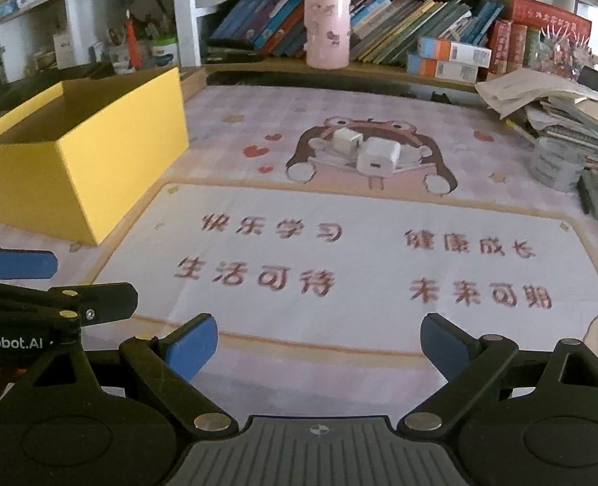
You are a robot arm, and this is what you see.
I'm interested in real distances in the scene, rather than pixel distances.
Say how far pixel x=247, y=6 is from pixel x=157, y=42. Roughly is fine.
25 cm.
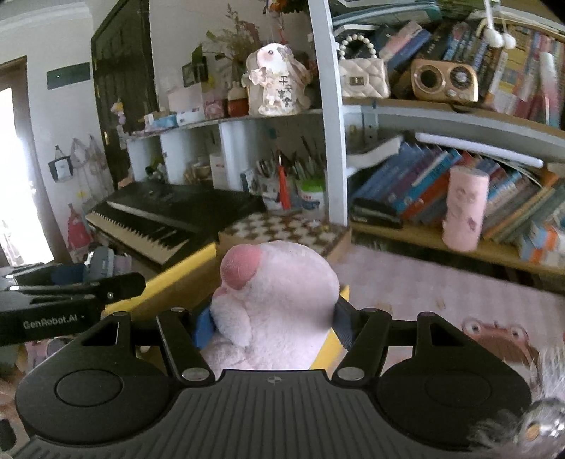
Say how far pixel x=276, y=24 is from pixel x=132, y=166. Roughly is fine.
105 cm.
